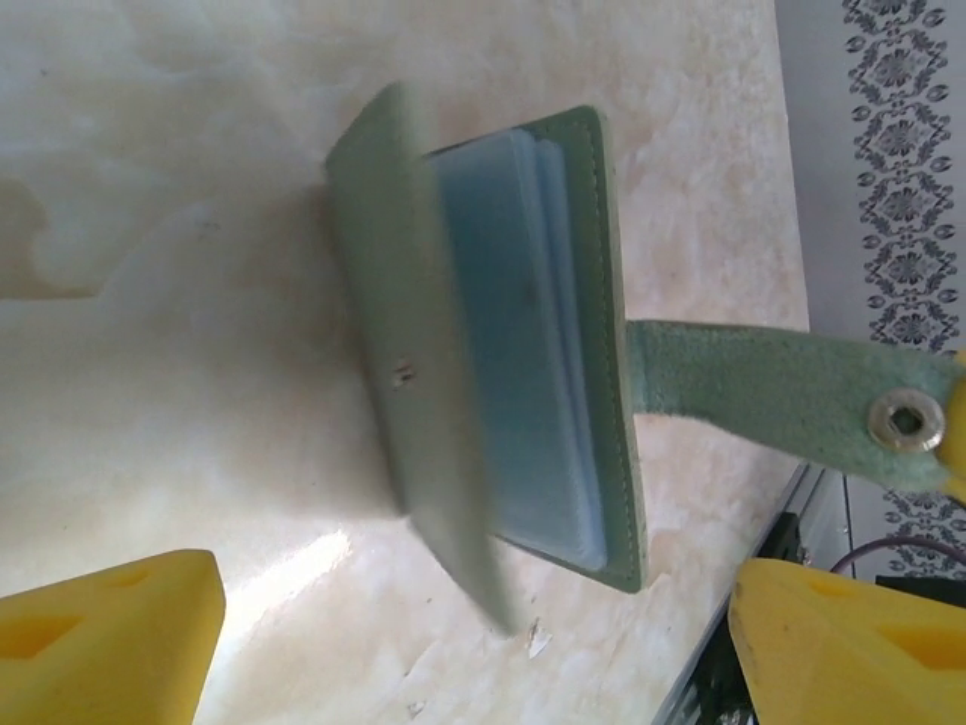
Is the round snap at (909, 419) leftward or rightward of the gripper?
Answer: right
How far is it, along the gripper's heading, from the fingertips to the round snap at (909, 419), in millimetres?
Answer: 9 millimetres
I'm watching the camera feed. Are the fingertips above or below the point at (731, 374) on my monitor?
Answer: below
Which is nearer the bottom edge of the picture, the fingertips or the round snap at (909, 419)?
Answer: the fingertips
